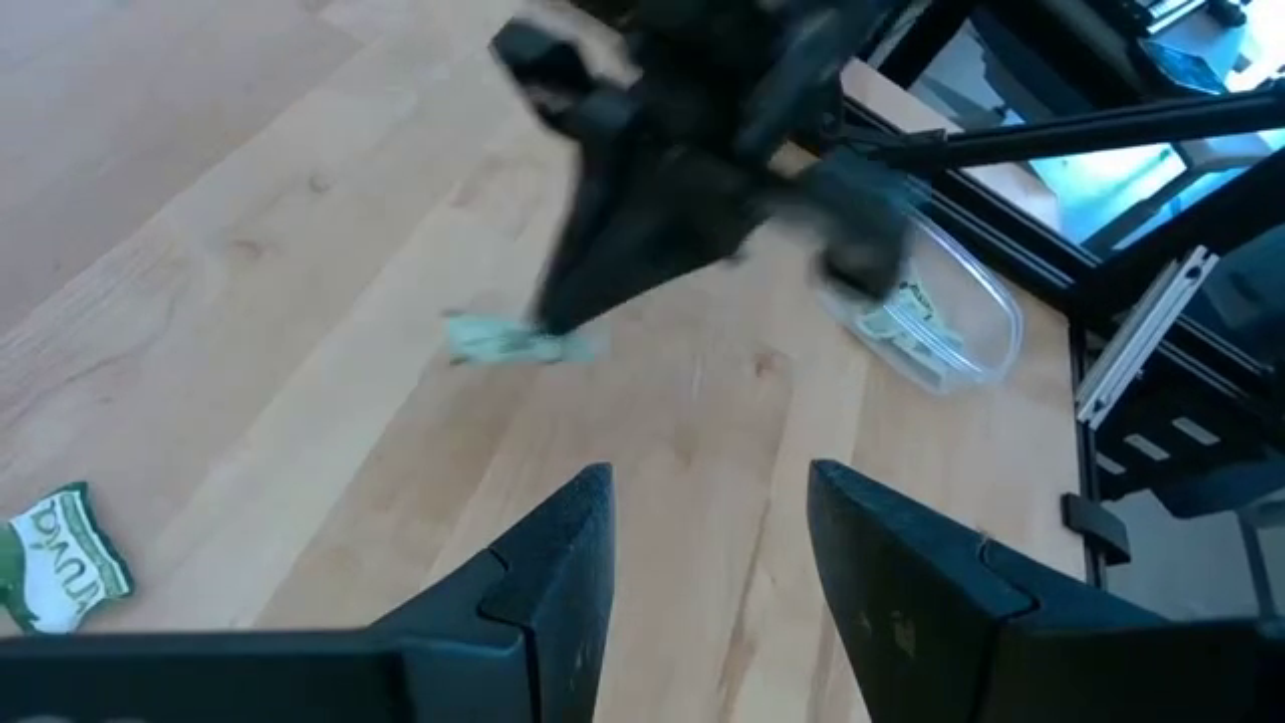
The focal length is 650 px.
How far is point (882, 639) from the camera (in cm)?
8.0
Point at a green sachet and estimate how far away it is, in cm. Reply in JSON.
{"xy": [65, 571], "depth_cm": 21.6}
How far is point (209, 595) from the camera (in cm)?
23.6
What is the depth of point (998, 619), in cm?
5.8
